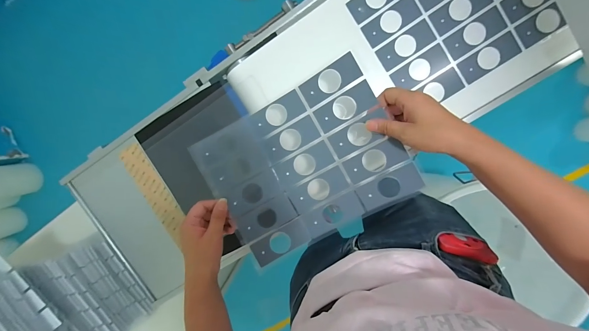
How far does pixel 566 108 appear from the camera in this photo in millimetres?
1111

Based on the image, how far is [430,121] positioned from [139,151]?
50.2 cm

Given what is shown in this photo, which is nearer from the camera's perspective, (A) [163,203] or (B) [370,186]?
(B) [370,186]

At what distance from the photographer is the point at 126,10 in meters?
1.522

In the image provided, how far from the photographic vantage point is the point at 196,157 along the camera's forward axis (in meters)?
0.419

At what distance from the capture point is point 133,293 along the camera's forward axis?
27.00 inches

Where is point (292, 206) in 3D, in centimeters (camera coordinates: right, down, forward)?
(-0.3, 6.8, 43.5)

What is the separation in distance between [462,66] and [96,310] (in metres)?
0.898

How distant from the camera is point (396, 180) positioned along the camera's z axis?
39.7 centimetres

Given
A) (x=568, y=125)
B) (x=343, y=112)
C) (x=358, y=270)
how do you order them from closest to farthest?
(x=358, y=270) < (x=343, y=112) < (x=568, y=125)

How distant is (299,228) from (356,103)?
0.717 feet

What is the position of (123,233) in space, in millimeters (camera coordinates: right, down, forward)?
(-433, 173, 663)

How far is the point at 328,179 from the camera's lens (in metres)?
0.425

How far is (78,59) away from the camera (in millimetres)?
1604

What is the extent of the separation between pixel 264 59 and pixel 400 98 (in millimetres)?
238

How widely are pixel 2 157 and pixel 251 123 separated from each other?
165.8cm

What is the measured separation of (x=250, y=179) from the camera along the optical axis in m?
0.431

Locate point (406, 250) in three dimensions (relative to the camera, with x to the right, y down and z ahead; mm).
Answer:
(145, 110, 341)

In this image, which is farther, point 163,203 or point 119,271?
point 119,271

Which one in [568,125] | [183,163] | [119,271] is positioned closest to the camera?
[183,163]

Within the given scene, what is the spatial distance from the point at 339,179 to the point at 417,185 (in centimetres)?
11.5

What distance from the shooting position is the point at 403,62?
44.0 centimetres
